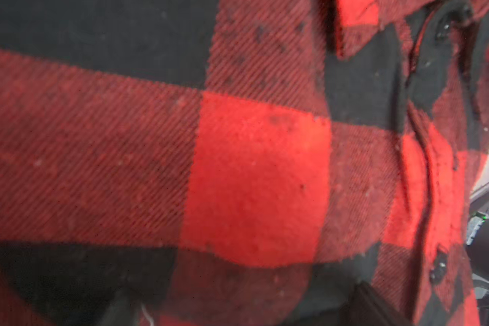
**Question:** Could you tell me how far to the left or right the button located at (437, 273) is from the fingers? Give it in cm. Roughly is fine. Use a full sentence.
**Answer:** Relative to the jaws, the side-to-side position of the button located at (437, 273) is 8 centimeters to the right.

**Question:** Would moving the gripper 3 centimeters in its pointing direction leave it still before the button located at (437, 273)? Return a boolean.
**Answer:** False

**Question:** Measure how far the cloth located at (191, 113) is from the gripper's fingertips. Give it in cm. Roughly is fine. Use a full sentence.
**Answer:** The cloth located at (191, 113) lies roughly 7 centimeters from the fingertips.

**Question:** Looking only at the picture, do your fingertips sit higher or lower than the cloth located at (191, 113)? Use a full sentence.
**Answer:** The fingertips are lower in the picture.

